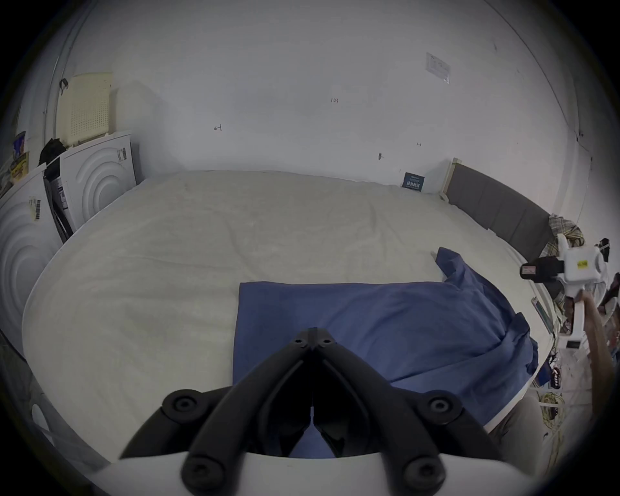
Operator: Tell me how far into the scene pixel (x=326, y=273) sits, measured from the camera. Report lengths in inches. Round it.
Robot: 14
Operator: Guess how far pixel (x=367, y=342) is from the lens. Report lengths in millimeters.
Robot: 218
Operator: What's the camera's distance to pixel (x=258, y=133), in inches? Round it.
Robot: 34
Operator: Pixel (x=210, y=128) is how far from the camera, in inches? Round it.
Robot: 32
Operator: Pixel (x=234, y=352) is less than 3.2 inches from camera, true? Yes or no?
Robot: No.
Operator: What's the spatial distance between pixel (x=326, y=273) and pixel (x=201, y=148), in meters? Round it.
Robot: 1.07
